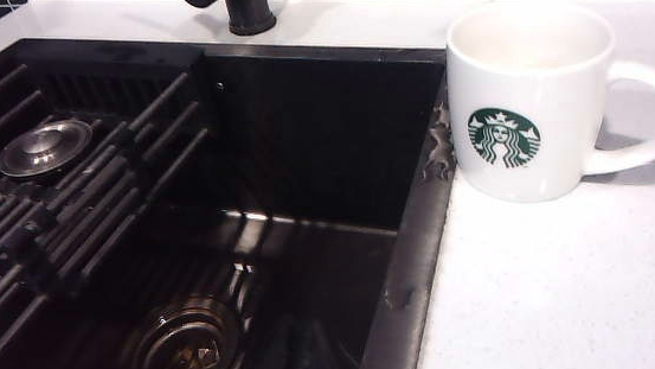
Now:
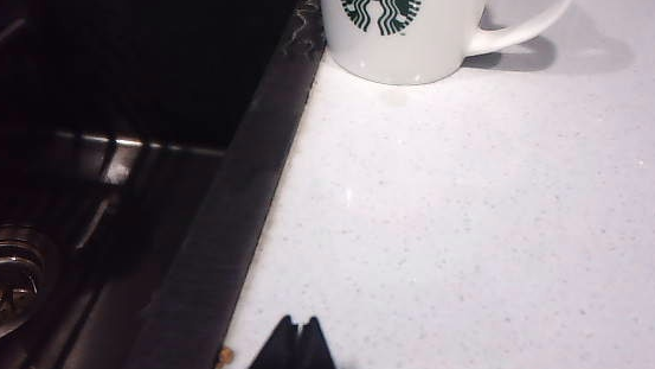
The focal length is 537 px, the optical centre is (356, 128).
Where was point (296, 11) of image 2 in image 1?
[430, 129]
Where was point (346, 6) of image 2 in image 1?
[475, 144]
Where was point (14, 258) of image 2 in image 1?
[201, 323]
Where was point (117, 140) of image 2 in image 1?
[274, 218]
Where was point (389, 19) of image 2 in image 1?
[512, 156]
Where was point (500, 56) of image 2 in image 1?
[616, 172]
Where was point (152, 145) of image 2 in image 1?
[302, 222]
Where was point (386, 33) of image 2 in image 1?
[511, 166]
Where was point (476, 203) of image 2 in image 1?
[599, 324]
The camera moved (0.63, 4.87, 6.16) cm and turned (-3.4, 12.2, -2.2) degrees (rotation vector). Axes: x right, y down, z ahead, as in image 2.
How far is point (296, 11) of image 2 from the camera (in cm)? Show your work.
Same point in image 1: (430, 129)
Lens distortion: small
Corrected for the turn = (430, 129) rotated by (3.4, -12.2, 2.2) degrees = (316, 98)
Shift in y = 98 - 11 = 87 px
Pixels from centre = 98 - 128 = -30 px
Depth = (focal length * move down - pixels from centre * move ahead) / shift = (537 * 4.87 - (-30) * 6.16) / 87 = (2615.19 - (-184.8)) / 87 = 2799.99 / 87 = 32.2 cm
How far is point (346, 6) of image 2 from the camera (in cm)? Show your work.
Same point in image 1: (475, 144)
Lens distortion: small
Corrected for the turn = (475, 144) rotated by (3.4, -12.2, 2.2) degrees = (359, 114)
Shift in y = 114 - 6 = 108 px
Pixels from centre = 114 - 128 = -14 px
Depth = (focal length * move down - pixels from centre * move ahead) / shift = (537 * 4.87 - (-14) * 6.16) / 108 = (2615.19 - (-86.24)) / 108 = 2701.43 / 108 = 25.0 cm
